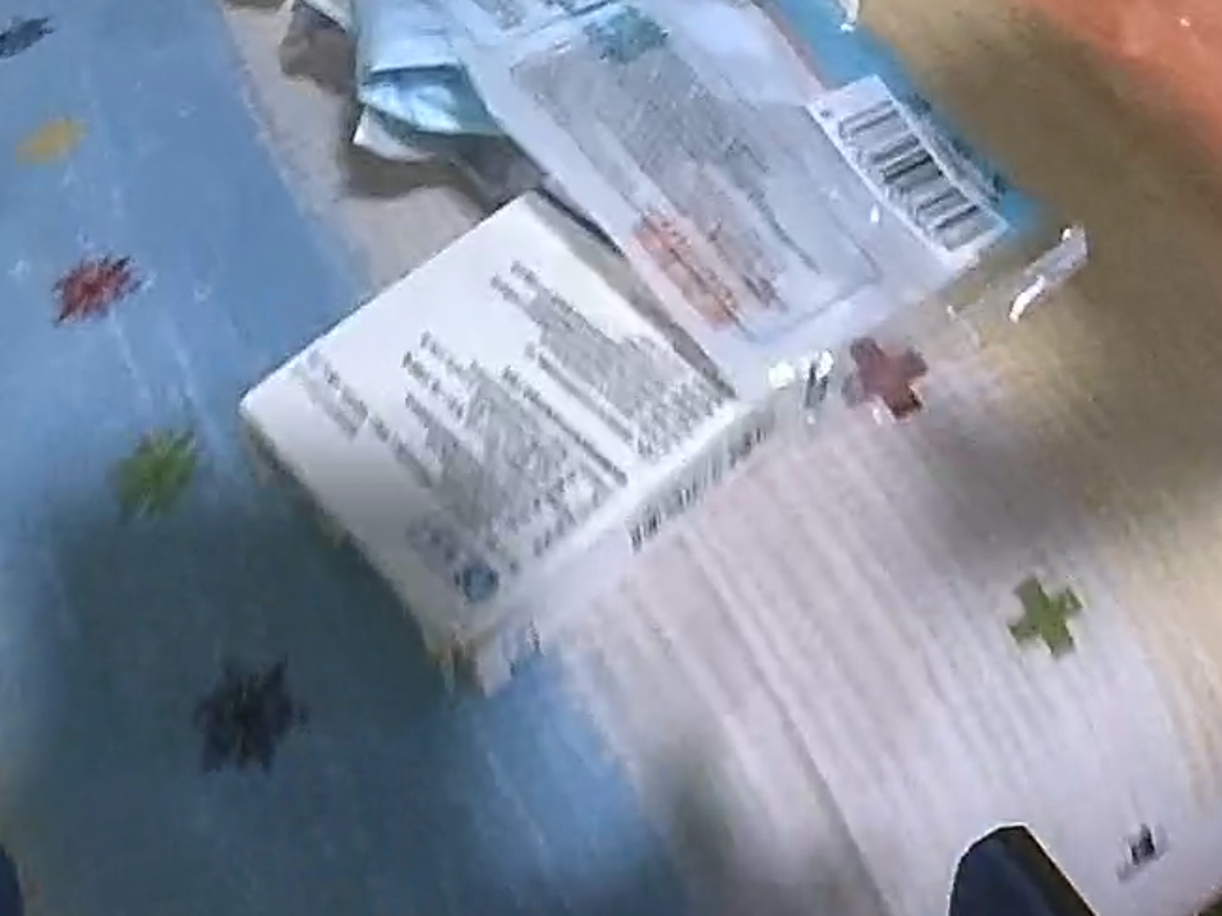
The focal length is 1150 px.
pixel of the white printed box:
(x=505, y=432)
